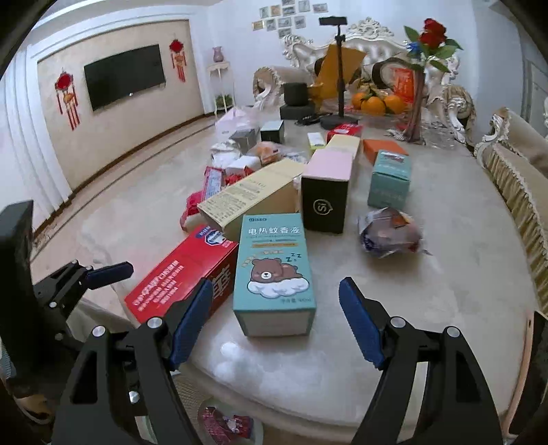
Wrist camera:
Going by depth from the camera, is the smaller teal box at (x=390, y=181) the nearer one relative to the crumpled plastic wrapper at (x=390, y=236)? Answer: no
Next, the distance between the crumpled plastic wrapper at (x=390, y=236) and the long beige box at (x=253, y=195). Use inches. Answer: That's roughly 4.9 inches.
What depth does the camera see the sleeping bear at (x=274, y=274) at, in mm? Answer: Roughly 122 millimetres.
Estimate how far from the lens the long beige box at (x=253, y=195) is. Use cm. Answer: 19.3 centimetres, roughly.
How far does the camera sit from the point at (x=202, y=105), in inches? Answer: Depth: 121.1 inches.
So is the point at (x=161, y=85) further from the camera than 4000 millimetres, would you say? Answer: no
